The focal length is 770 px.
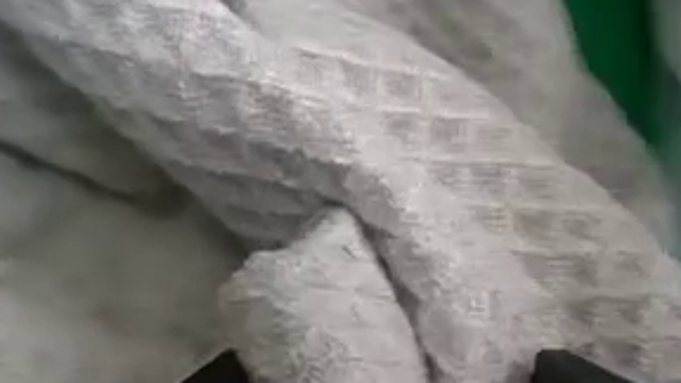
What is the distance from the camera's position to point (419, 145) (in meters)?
0.11

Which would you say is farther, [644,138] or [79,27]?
[644,138]

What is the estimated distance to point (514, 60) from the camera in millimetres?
132

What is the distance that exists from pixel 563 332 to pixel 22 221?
81 mm

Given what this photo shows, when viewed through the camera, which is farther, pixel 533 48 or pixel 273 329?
pixel 533 48

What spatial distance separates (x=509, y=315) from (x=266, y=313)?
36 mm

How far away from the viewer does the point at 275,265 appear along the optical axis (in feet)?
0.31

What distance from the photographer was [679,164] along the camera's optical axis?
0.479 ft

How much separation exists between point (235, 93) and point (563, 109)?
63mm

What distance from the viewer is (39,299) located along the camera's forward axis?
108 mm

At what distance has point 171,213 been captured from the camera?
117 mm

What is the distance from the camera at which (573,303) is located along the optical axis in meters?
0.11

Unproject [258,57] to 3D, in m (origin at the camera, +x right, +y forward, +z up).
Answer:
(-0.010, 0.098, 0.017)

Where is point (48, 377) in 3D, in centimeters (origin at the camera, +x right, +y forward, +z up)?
(-4.0, 10.4, -2.6)

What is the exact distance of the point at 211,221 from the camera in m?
0.12

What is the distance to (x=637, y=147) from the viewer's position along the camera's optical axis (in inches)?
5.51

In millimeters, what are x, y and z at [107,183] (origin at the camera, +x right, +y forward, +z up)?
(-34, 113, 1)

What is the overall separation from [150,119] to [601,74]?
0.09 metres

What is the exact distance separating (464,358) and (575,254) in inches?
0.98

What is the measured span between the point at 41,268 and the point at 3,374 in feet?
0.05
